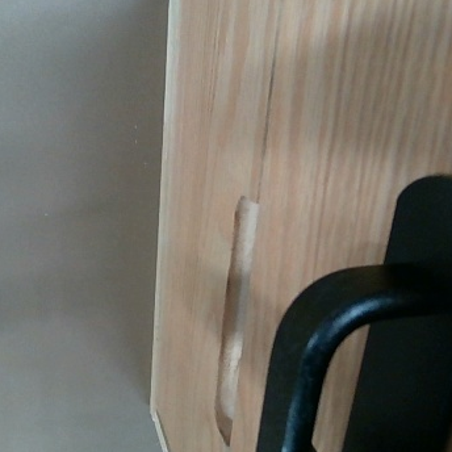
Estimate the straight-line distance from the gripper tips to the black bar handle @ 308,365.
approx 8 cm

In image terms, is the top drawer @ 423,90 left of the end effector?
No

